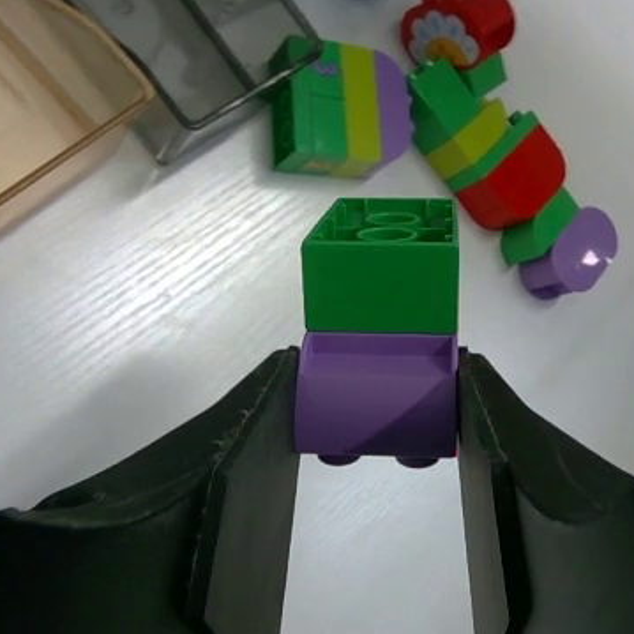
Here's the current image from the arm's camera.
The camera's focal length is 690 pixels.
A gripper starting at the camera moves straight at a fixed speed. Which of the small purple plastic brick at (585, 249) or the green brick at (380, 255) takes less time to reach?
Options: the small purple plastic brick | the green brick
the green brick
If you packed items into a bag while scanning the picture left to right, would the green brick at (380, 255) go in after the small purple plastic brick at (585, 249)?
Options: yes | no
no
From the camera's view, does putting your hand on the left side of the green brick at (380, 255) and pushing move the green brick at (380, 255) toward the small purple plastic brick at (585, 249)?
Options: no | yes
yes
